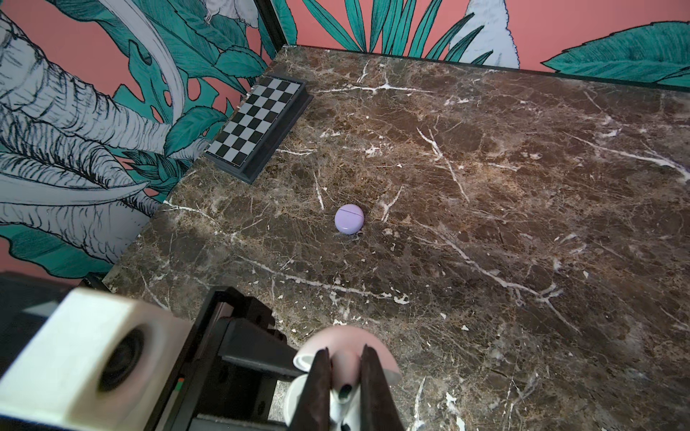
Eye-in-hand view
The spot at column 438, row 290 is at a depth of 34 cm.
The spot at column 484, row 254 lies at roughly 35 cm from the camera.
Of the two, the spot at column 183, row 291 and the spot at column 569, row 195, the farther is the spot at column 183, row 291.
As far as I can tell, the spot at column 362, row 149 is 47 cm from the camera.
The spot at column 412, row 232 is at a depth of 38 cm.
The spot at column 234, row 100 sits 67 cm from the camera.
The distance separating the spot at column 183, row 291 and the spot at column 234, row 100 is roughly 49 cm.
